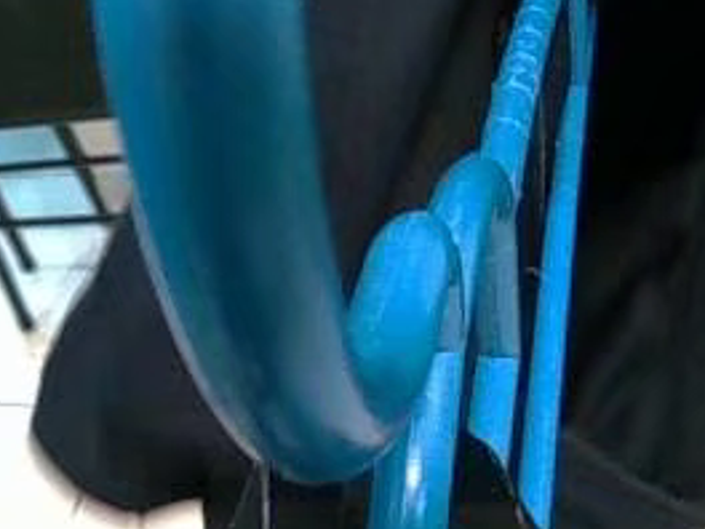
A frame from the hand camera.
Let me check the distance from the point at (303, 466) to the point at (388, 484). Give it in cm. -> 1.2 cm.
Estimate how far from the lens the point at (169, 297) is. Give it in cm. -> 6.0 cm.
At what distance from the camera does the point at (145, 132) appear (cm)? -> 5.7 cm.
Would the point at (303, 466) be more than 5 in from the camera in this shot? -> No.
